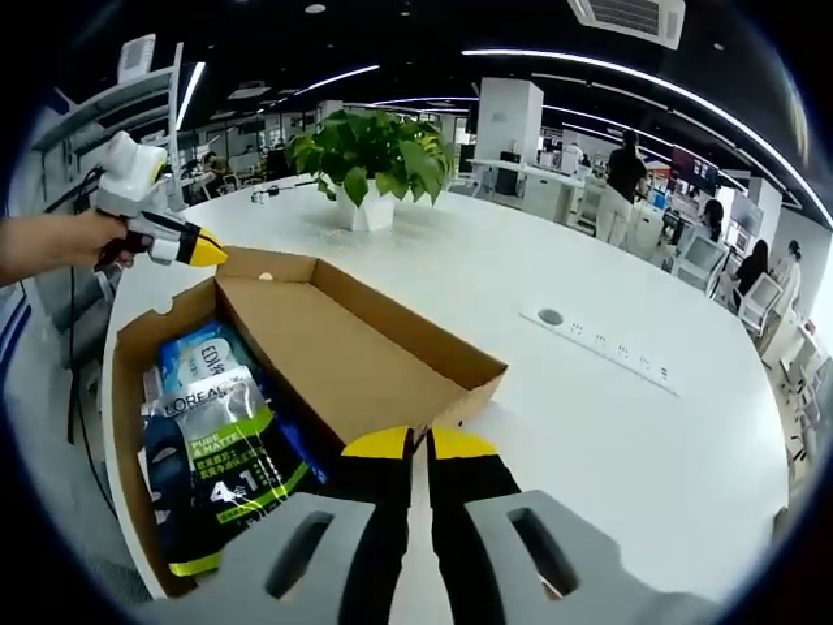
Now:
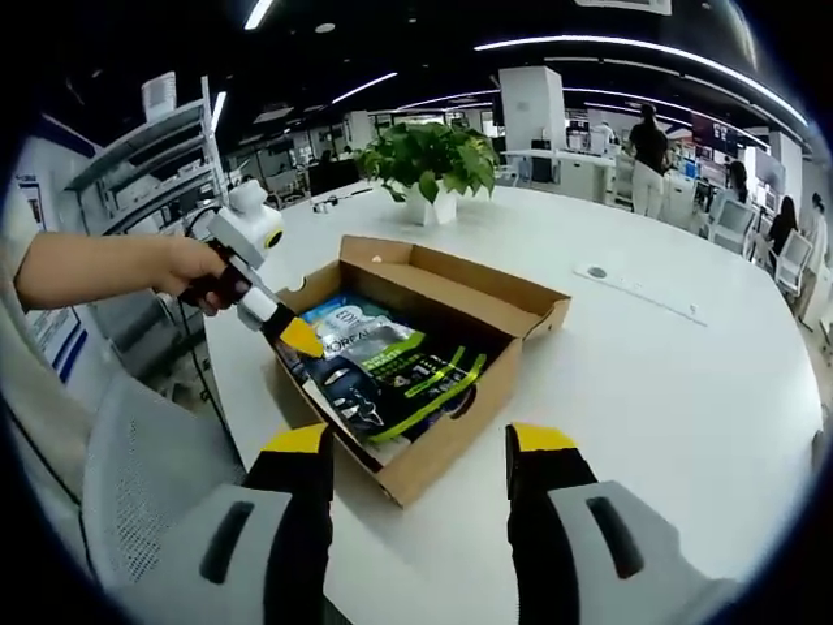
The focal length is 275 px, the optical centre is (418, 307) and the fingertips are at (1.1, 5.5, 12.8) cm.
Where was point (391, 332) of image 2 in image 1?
[242, 397]
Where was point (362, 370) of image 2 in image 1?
[187, 456]
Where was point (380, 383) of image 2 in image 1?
[198, 486]
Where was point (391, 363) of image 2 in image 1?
[220, 455]
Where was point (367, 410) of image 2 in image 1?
[175, 523]
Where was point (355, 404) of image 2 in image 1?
[168, 508]
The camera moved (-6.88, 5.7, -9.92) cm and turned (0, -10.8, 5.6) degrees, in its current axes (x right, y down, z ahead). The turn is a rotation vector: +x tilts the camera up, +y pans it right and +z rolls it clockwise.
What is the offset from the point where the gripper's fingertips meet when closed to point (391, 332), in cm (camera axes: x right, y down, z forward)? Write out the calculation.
Match in image 1: (242, 397)
Lens distortion: too large to triangulate
Depth ≈ 29.8 cm
Right of the camera = (x - centre x) * depth / focal length = (391 - 418) * 29.8 / 275 = -2.9 cm
Down from the camera = (y - centre y) * depth / focal length = (332 - 307) * 29.8 / 275 = 2.7 cm
From the fingertips = (right, down, depth) - fingertips = (-2.9, 2.7, 29.8) - (1.1, 5.5, 12.8) = (-4.0, -2.8, 17.0) cm
Between the fingers? no
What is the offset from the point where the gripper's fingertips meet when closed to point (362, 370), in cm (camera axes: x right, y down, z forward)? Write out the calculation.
Match in image 1: (187, 456)
Lens distortion: too large to triangulate
Depth ≈ 23.9 cm
Right of the camera ≈ -5.0 cm
Down from the camera ≈ 5.6 cm
From the fingertips = (right, down, depth) - fingertips = (-5.0, 5.6, 23.9) - (1.1, 5.5, 12.8) = (-6.1, 0.1, 11.1) cm
Between the fingers? no
